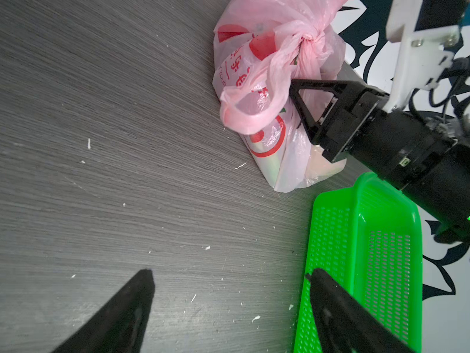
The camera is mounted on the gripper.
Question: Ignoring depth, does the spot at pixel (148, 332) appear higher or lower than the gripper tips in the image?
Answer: The spot at pixel (148, 332) is lower in the image.

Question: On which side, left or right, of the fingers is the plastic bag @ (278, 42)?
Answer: From what I can see, right.

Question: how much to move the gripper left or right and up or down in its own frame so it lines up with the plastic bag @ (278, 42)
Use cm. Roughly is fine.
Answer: It's 5 centimetres right and 11 centimetres up.

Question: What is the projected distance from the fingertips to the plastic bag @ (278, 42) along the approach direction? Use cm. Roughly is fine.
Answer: That'd be 18 centimetres.

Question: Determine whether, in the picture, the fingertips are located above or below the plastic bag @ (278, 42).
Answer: In the picture, the fingertips are below the plastic bag @ (278, 42).

